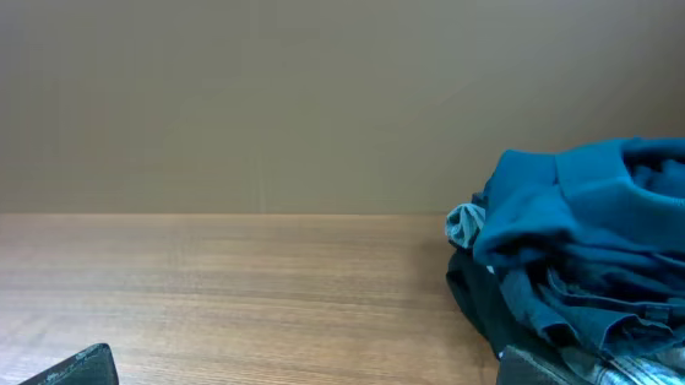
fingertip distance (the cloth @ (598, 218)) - 290 mm.
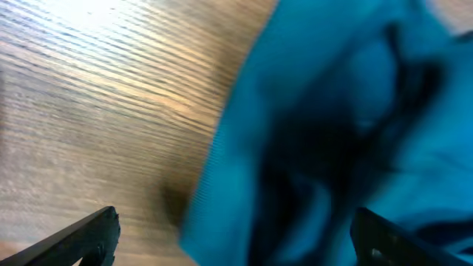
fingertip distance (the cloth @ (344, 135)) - 89 mm.
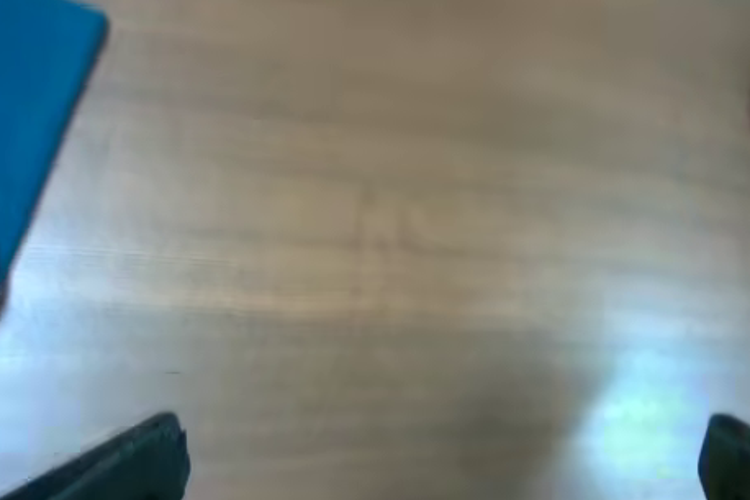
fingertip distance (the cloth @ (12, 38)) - 384 mm.
